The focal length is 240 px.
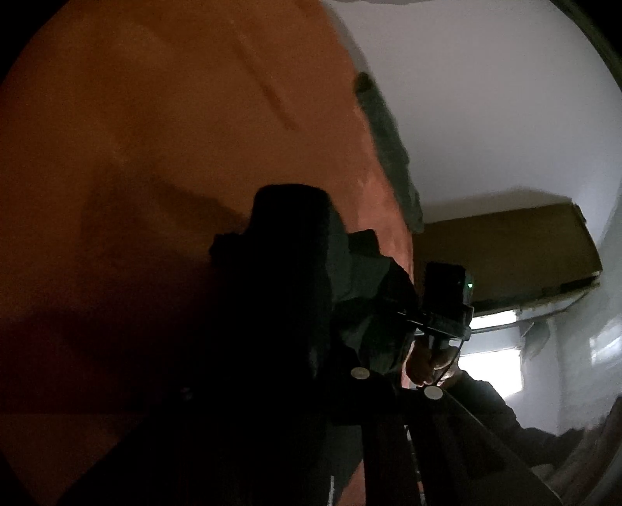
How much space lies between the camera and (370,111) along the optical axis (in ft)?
1.80

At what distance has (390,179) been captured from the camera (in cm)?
67.6
